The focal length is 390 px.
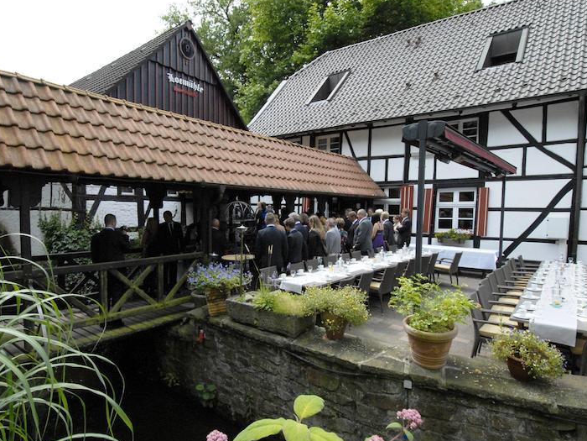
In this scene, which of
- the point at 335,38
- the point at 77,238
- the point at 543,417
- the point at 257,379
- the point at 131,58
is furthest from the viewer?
the point at 335,38

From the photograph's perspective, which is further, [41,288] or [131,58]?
[131,58]

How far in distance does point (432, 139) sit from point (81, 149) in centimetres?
470

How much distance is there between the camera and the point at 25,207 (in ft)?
13.7

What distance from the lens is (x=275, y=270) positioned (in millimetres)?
6241

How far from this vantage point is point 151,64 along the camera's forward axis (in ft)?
40.9

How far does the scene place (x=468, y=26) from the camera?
14.1 metres

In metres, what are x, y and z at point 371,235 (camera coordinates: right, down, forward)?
(1.63, 0.33, 8.54)

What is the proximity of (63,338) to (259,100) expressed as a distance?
853 inches

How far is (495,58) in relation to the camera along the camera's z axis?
506 inches

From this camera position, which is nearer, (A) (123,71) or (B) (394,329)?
(B) (394,329)

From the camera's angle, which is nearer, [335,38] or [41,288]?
[41,288]

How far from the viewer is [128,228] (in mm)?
12035

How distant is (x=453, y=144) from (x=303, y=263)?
296 cm

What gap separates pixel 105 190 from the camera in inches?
460

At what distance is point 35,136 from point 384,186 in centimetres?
1027

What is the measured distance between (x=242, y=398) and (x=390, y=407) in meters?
2.09

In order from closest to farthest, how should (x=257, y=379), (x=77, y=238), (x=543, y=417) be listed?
(x=543, y=417) < (x=257, y=379) < (x=77, y=238)

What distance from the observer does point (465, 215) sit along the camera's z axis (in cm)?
1152

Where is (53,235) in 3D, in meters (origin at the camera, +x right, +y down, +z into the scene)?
(-7.40, 0.47, 11.48)

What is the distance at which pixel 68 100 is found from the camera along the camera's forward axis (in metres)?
5.16

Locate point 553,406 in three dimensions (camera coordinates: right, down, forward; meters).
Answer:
(2.09, 1.51, 3.37)

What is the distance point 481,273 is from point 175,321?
8.26m
